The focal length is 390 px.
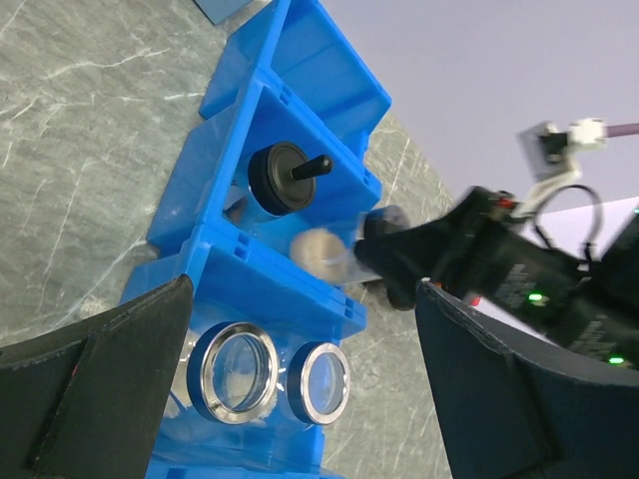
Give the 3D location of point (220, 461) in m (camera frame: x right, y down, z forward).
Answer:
(-0.066, 0.149, 0.263)

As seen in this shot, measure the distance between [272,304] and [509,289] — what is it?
0.645ft

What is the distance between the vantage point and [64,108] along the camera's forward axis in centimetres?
30.8

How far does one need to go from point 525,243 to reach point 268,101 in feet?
0.785

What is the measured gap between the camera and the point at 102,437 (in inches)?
3.50

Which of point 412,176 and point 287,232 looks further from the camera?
point 412,176

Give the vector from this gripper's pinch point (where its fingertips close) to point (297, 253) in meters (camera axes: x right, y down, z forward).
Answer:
(-0.015, -0.006, 0.248)

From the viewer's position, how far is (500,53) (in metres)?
0.640

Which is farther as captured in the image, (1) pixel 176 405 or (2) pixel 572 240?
(2) pixel 572 240

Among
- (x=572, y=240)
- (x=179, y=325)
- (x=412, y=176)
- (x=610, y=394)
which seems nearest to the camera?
(x=610, y=394)

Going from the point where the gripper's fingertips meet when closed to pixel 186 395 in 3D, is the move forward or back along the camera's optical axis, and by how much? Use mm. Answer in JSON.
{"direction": "forward", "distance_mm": 110}

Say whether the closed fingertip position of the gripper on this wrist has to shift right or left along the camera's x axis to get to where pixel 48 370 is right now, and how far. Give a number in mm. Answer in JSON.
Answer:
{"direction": "left", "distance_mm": 44}

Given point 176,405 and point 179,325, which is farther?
point 176,405

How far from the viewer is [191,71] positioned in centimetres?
41.1

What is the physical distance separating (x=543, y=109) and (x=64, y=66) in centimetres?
75.3

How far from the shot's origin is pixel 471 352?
95 millimetres

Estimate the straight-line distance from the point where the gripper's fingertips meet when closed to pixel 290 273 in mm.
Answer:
167

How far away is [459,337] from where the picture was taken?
0.339 feet

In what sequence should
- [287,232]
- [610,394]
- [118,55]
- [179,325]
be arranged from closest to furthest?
1. [610,394]
2. [179,325]
3. [118,55]
4. [287,232]

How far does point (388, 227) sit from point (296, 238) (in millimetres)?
110

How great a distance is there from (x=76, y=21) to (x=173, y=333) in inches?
13.00

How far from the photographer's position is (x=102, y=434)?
8.9cm

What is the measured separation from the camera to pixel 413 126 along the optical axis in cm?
80.8

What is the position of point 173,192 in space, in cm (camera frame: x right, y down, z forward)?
(-12.9, -4.5, 34.8)

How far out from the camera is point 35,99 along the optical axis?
11.54 inches

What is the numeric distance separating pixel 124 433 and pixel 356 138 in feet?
1.711

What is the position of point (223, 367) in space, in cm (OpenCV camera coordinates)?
(-6.4, 8.5, 26.4)
